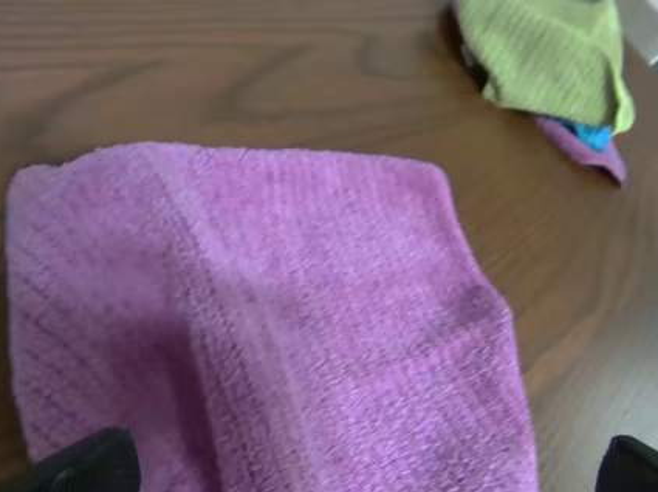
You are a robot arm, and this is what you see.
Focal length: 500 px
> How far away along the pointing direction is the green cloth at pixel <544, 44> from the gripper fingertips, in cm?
38.2 cm
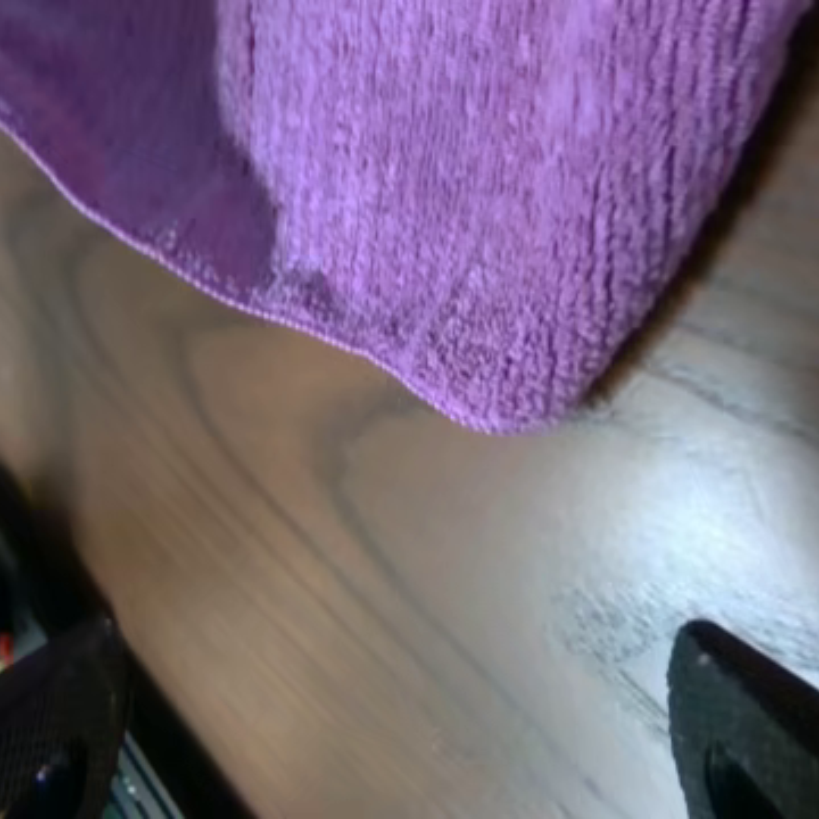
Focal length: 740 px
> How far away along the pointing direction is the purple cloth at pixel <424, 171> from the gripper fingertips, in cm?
10.6 cm
